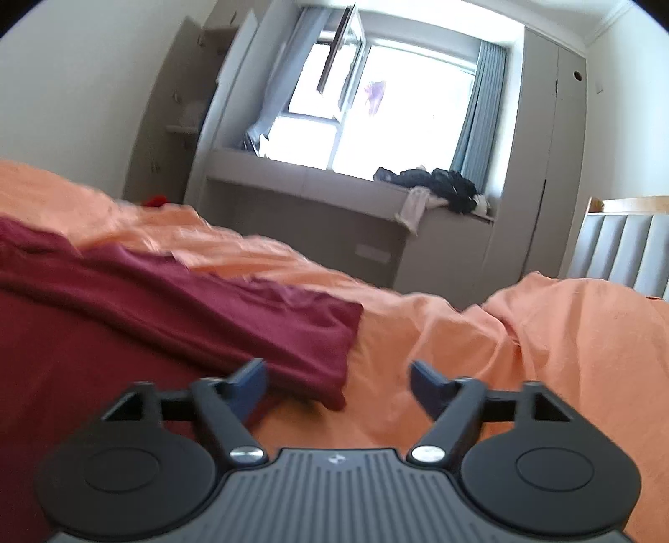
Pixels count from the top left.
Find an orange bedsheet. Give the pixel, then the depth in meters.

(x=544, y=343), 0.37 m

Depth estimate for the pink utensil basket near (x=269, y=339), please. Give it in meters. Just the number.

Not in the image.

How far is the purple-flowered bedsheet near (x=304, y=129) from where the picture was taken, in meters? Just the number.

Not in the image.

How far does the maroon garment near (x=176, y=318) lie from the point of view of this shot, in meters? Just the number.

0.19

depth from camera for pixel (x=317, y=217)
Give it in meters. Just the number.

2.29

